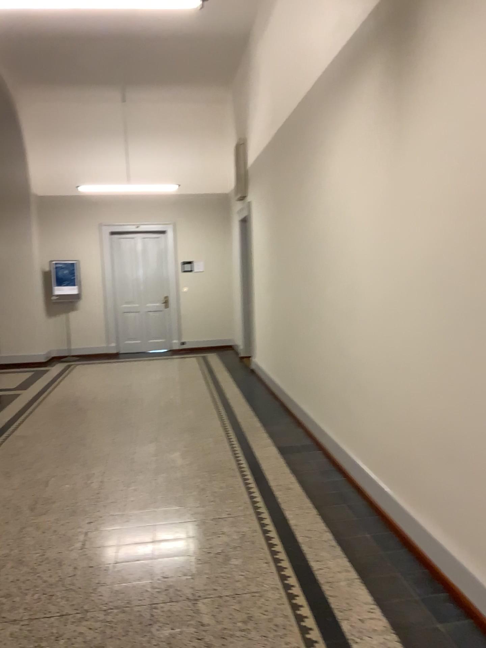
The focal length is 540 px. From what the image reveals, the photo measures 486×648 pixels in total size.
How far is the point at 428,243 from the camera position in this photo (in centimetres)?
262

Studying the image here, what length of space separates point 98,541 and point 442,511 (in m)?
1.86

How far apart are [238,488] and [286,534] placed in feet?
2.37

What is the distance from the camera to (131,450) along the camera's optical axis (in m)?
4.55

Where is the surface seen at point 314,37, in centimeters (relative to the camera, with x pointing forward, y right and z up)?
(425, 57, 220)

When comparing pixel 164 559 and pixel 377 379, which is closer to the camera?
pixel 164 559

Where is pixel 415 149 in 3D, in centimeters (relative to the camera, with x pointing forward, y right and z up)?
(270, 87, 84)

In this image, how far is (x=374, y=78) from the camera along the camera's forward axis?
317 centimetres

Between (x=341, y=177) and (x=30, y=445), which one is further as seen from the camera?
(x=30, y=445)

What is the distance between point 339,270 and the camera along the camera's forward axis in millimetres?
4012

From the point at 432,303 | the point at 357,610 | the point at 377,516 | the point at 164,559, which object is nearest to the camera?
the point at 357,610

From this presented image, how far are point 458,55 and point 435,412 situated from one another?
160 cm

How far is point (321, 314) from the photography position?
452 cm

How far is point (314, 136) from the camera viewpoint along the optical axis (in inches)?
179

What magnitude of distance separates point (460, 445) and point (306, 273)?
2803 millimetres

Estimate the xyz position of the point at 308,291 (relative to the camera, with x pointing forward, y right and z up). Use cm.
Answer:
(491, 61, 23)

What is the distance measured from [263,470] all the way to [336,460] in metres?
0.57

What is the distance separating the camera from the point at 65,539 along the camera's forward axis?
3094 millimetres

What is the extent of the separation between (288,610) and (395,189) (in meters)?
2.17

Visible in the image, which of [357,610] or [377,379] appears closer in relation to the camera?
[357,610]

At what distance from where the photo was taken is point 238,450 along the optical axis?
177 inches

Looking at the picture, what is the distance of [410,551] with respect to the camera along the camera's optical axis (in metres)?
2.78

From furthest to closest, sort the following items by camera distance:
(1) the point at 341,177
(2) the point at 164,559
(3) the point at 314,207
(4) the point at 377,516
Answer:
(3) the point at 314,207 → (1) the point at 341,177 → (4) the point at 377,516 → (2) the point at 164,559
